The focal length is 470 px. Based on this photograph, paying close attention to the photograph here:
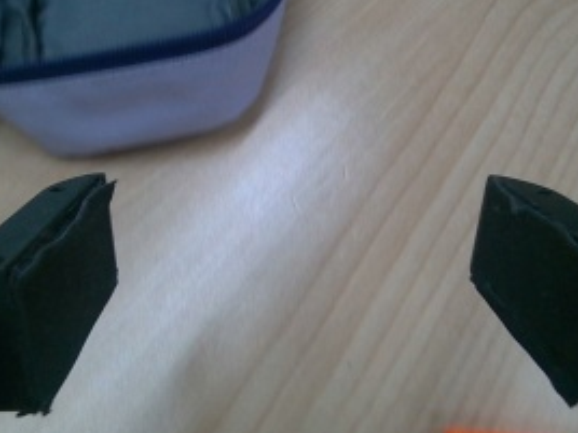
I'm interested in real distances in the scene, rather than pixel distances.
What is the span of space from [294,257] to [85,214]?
0.323ft

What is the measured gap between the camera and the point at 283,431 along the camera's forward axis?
0.15m

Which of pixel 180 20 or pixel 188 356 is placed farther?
pixel 180 20

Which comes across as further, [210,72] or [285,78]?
[285,78]

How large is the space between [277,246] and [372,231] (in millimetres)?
37

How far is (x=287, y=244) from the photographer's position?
0.581 ft

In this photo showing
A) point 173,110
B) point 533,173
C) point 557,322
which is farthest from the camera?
point 533,173

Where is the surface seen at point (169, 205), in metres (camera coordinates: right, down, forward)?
(-0.046, -0.004, 0.179)

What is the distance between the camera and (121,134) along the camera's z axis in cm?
17.4

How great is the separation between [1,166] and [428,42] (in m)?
0.20

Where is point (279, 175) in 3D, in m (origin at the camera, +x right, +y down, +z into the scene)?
(-0.004, -0.017, 0.188)

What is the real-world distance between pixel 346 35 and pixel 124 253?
5.60 inches

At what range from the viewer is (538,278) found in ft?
0.28

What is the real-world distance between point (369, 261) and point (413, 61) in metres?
0.10

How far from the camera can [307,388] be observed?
0.16 metres

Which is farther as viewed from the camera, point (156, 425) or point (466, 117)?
point (466, 117)

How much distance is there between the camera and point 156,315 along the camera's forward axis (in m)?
0.16

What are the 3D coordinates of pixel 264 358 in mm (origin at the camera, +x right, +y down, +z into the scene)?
(-9, 48, 160)

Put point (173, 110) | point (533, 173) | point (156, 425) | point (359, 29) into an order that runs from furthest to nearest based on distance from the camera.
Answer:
point (359, 29) > point (533, 173) > point (173, 110) > point (156, 425)

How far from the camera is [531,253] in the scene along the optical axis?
0.09 meters

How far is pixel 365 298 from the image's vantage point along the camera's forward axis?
171 mm

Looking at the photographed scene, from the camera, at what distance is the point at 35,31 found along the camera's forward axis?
0.20 metres
